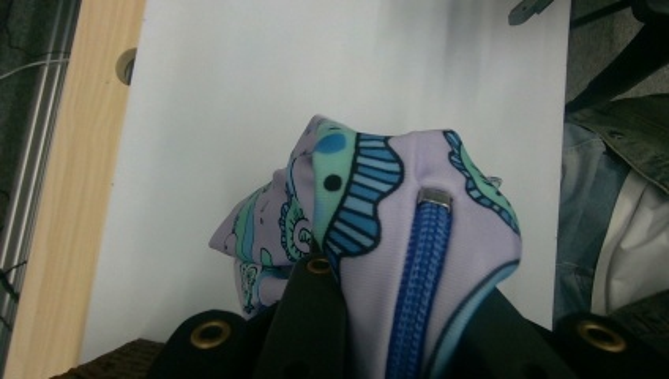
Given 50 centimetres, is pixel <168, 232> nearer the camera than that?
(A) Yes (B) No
(A) Yes
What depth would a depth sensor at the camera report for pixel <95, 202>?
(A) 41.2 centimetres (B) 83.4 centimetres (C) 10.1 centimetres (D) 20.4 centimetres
(A) 41.2 centimetres
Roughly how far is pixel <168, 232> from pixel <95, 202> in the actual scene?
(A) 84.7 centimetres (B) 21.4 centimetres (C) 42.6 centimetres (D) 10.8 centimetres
(D) 10.8 centimetres
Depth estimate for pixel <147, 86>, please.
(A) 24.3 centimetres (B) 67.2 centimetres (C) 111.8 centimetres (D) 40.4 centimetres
(D) 40.4 centimetres
